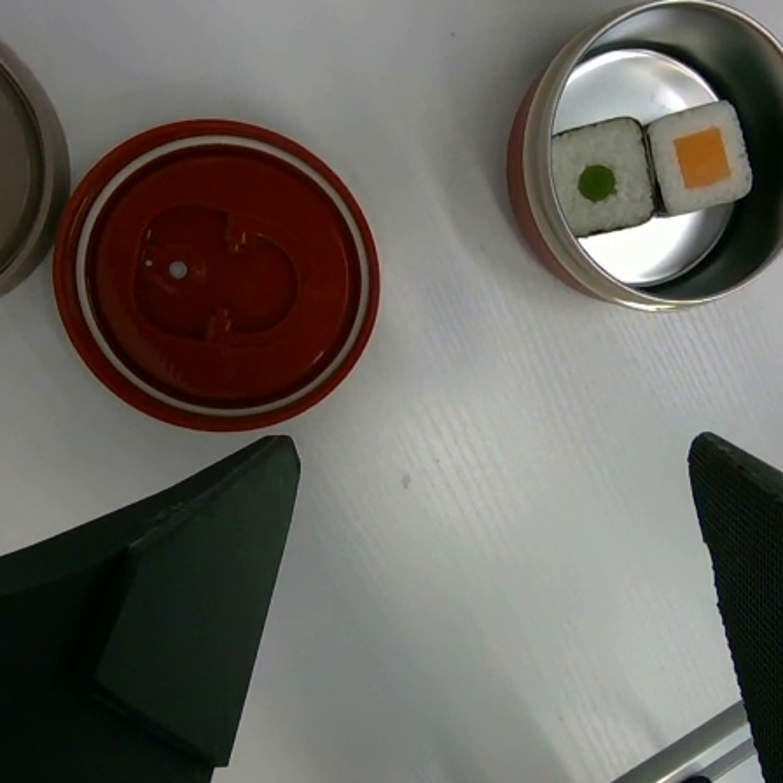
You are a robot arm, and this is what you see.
<question>If the picture were rotated 270 degrees clockwise, would the sushi at (600,161) appear above or below the lid at (219,268)?
A) above
B) below</question>
<answer>A</answer>
<question>In a mirror-image copy of this photo, is the sushi at (600,161) to the left or right of the lid at (219,268)?
A) right
B) left</question>
<answer>B</answer>
